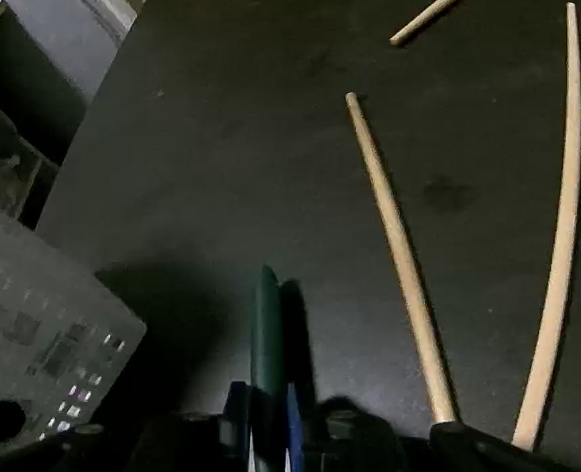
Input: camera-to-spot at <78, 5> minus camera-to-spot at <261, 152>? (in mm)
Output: About 630mm.
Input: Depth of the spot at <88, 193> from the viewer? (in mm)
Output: About 333mm.
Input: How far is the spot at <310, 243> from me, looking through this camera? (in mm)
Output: About 231mm.
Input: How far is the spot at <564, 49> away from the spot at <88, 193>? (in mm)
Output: About 315mm.
